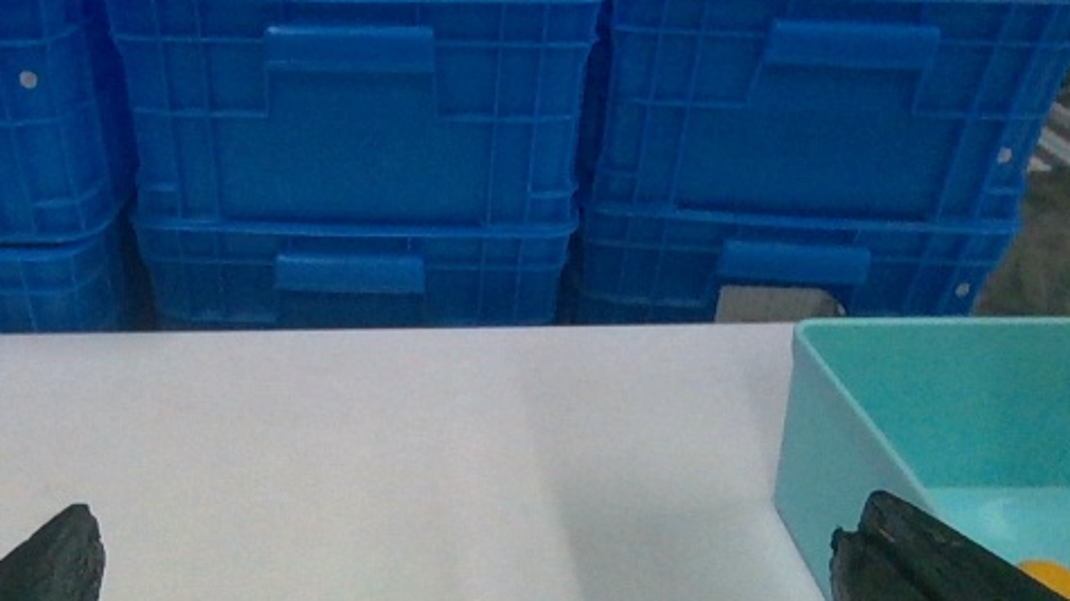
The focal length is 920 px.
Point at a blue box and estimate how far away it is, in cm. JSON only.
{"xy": [413, 100], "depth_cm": 58.6}
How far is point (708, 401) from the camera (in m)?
0.54
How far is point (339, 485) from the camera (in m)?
0.48
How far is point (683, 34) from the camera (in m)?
0.60
